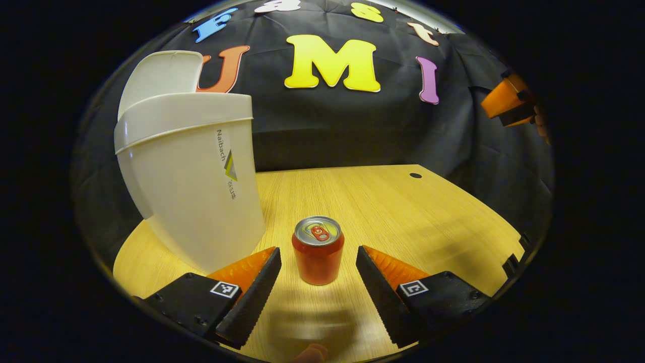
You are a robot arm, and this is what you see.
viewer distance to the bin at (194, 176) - 13 centimetres.
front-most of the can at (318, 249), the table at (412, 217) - The can.
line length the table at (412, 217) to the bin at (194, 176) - 42 centimetres.
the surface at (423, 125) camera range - 57 centimetres.
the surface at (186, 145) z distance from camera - 11 centimetres.
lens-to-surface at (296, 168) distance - 61 centimetres.
